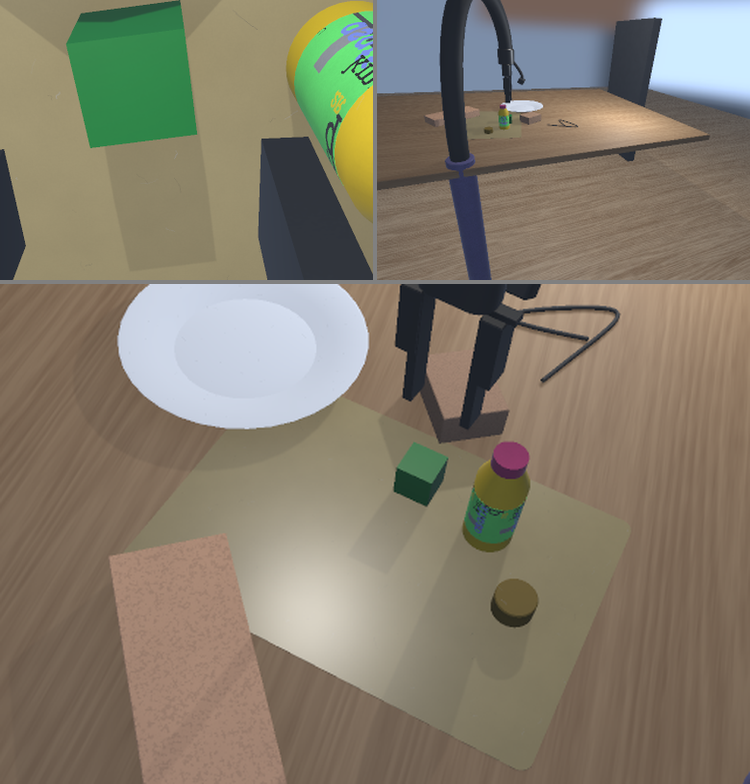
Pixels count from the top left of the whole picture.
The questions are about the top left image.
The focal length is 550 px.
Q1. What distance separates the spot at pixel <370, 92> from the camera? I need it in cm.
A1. 14.2 cm

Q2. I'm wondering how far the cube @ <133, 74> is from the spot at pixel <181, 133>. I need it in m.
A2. 0.026 m

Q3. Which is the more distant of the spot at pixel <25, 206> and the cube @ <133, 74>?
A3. the spot at pixel <25, 206>

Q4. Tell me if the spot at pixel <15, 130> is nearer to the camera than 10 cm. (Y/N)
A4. N

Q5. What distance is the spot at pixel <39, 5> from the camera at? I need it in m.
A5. 0.196 m

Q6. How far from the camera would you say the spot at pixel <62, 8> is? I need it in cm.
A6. 19.7 cm

